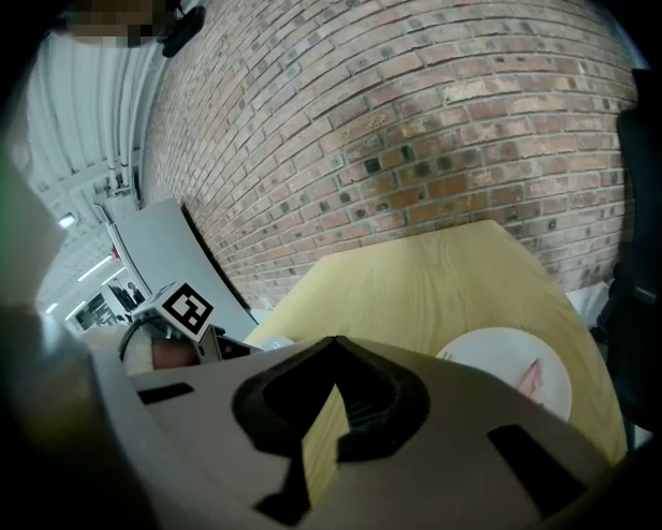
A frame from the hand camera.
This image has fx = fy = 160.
depth from camera for point (193, 319)
a. 23.7 cm b. 15.7 cm c. 36.0 cm
Answer: b
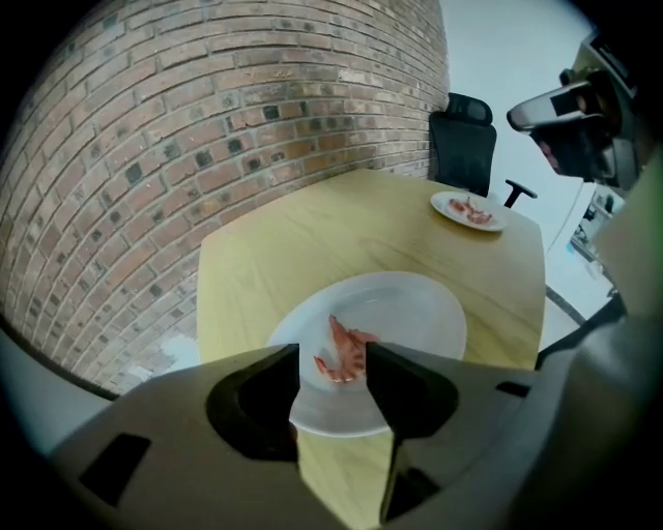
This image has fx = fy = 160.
depth from camera for point (308, 211)
a. 19.7 cm b. 33.6 cm
Answer: b
